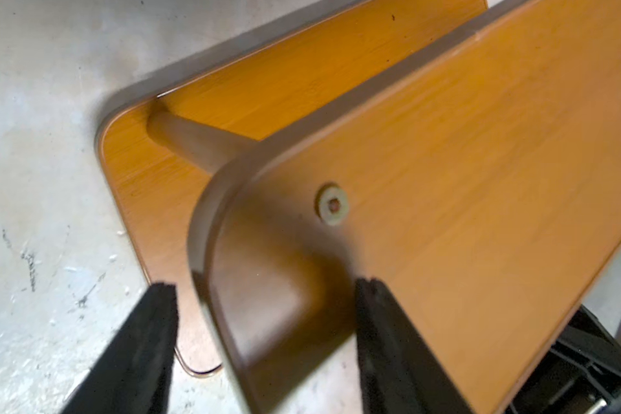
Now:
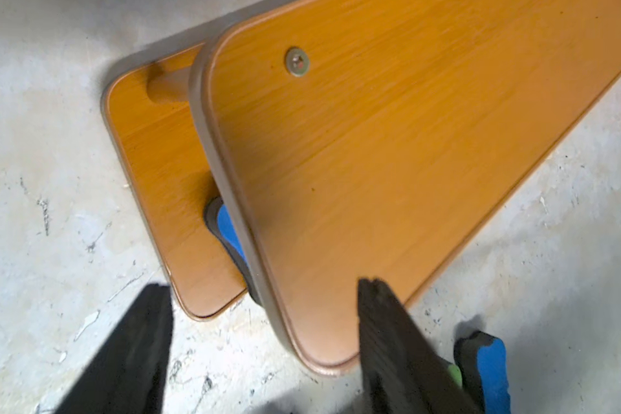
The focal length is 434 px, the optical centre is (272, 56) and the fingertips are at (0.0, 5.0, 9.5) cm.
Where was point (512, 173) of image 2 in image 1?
[576, 285]
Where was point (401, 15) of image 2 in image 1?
[464, 114]
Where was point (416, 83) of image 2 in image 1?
[477, 199]
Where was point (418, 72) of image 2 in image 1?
[480, 184]
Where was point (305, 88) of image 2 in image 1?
[340, 236]
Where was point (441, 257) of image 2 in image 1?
[491, 409]
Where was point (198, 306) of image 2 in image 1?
[197, 362]
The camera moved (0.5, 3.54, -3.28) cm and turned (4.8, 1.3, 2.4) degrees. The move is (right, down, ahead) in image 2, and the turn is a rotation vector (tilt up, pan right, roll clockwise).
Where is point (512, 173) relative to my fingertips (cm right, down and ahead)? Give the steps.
In image 1: (576, 285)
Lens distortion: small
With the camera's turn undone = (576, 285) rotated by (-4.8, -1.3, -2.4) degrees = (586, 316)
Parallax in y = 316 - 173 = 143 px
Pixels from centre = 316 - 56 = 260 px
Depth = (focal length * move down - pixels from centre * move ahead) / parallax = (434 * 3.54 - 260 * (-3.28)) / 143 = (1536.36 - (-852.8)) / 143 = 2389.16 / 143 = 16.7 cm
Right of the camera ≈ 9.3 cm
Down from the camera ≈ 4.2 cm
From the fingertips = (right, down, depth) - fingertips = (9.3, 4.2, 16.7) - (0.0, 5.0, 9.5) = (9.3, -0.8, 7.2) cm
Between the fingers? no
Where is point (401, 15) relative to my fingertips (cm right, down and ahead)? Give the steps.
In image 1: (464, 114)
Lens distortion: small
With the camera's turn undone = (464, 114) rotated by (-4.8, -1.3, -2.4) degrees = (458, 143)
Parallax in y = 143 - 15 = 128 px
Pixels from centre = 143 - 56 = 87 px
Depth = (focal length * move down - pixels from centre * move ahead) / parallax = (434 * 3.54 - 87 * (-3.28)) / 128 = (1536.36 - (-285.36)) / 128 = 1821.72 / 128 = 14.2 cm
Right of the camera = (x - centre x) * depth / focal length = (401 - 272) * 14.2 / 434 = 4.2 cm
Down from the camera = (y - centre y) * depth / focal length = (15 - 56) * 14.2 / 434 = -1.3 cm
From the fingertips = (right, down, depth) - fingertips = (4.2, -1.3, 14.2) - (0.0, 5.0, 9.5) = (4.2, -6.3, 4.7) cm
Between the fingers? no
